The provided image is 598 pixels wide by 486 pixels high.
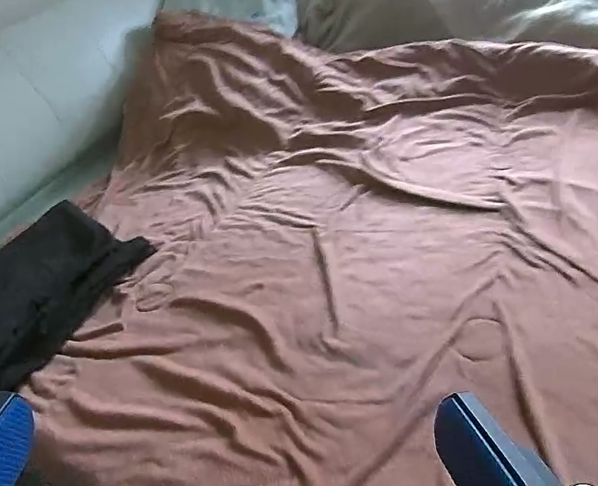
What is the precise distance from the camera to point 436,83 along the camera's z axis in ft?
3.14

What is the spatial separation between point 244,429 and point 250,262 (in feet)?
0.94

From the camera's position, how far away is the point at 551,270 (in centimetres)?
51.2

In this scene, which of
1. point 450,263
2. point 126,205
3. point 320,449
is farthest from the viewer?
point 126,205

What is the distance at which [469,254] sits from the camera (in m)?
0.57

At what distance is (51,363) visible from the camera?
57.4 centimetres

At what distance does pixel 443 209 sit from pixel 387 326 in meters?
0.24

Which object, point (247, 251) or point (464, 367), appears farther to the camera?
point (247, 251)

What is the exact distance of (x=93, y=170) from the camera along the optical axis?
117.7 centimetres

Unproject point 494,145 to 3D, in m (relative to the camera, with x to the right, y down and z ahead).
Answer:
(0.352, -0.174, 0.798)

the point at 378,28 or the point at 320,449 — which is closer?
the point at 320,449

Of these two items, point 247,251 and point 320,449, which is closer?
point 320,449

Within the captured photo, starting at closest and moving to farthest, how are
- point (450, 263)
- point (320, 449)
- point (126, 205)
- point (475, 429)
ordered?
1. point (475, 429)
2. point (320, 449)
3. point (450, 263)
4. point (126, 205)

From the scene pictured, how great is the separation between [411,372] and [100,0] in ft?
4.39

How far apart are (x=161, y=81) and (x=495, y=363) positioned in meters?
1.08

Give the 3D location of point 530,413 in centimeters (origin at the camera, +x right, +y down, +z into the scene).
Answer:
(20.6, 14.4, 36.7)

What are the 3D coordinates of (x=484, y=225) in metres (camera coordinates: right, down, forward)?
(0.252, -0.024, 0.617)

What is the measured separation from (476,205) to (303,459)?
1.441 feet

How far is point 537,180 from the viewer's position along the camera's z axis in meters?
0.67

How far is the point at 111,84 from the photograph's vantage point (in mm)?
1211

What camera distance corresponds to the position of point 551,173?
0.69m

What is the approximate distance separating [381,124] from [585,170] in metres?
0.43

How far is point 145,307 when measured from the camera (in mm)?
644
